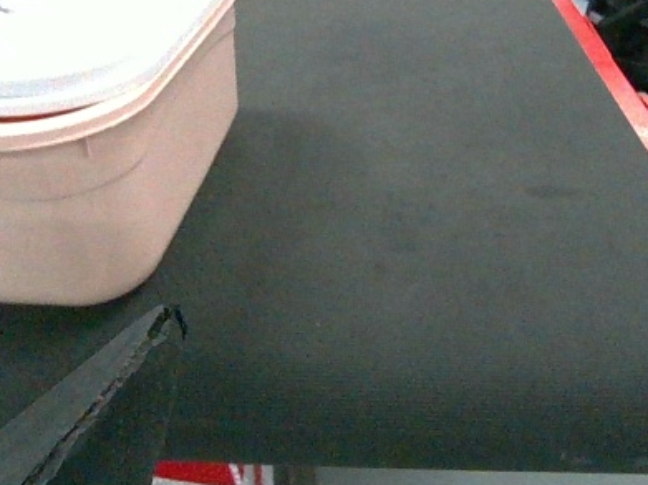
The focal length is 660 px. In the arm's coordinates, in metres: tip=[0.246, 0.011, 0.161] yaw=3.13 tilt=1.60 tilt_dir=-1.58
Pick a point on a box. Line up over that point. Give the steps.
Box: at (25, 194)
Where the gripper would land: below the image
Error right in the image ≈ -0.200 m
Error up in the image ≈ 0.214 m
Image right, in the arm's axes = (cos(yaw), sin(yaw)) = (cos(3.13), sin(3.13)) = (-1.000, 0.012)
Image up, in the arm's axes = (-sin(yaw), cos(yaw)) = (-0.012, -1.000)
Move = error right × image right + error up × image up = -0.200 × (-1.000, 0.012) + 0.214 × (-0.012, -1.000) = (0.197, -0.216) m
New position = tip + move = (0.246, 0.011) + (0.197, -0.216) = (0.443, -0.205) m
Distance to move = √(0.197² + (-0.216)²) = 0.292 m
Lined up before moving (within 0.02 m)? 0.292 ≥ 0.02, so no
